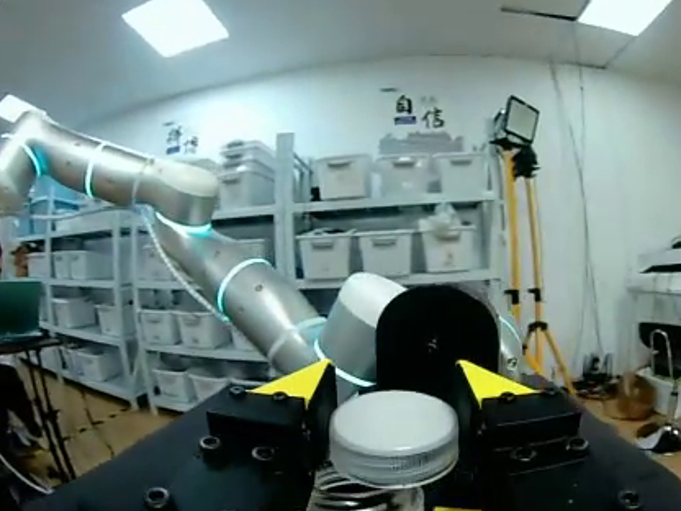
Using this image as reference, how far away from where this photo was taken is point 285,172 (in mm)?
1834

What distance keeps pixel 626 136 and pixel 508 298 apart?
1.589m

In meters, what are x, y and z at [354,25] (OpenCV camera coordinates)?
(0.028, -1.479, 1.875)

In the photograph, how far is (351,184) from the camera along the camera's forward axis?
5.877 ft

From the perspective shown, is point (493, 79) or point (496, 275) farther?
point (493, 79)

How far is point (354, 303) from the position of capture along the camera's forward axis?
0.341m

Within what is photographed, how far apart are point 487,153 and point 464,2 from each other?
97.9 centimetres

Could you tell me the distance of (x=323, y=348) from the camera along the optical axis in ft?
1.169

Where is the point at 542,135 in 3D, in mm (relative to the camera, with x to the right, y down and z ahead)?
(1305, -809, 1891)

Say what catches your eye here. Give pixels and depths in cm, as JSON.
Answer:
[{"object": "cap", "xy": [393, 434], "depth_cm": 8.9}]

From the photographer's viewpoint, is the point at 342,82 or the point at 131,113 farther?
the point at 131,113

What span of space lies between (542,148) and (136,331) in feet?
9.560

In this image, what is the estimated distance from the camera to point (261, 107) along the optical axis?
240.4 cm

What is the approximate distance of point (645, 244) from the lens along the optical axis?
5.489 ft

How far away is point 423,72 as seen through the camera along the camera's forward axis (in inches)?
84.05

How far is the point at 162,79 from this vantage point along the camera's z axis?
234.8 cm

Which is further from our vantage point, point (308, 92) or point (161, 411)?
point (308, 92)

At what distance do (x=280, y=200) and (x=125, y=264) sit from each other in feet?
3.777
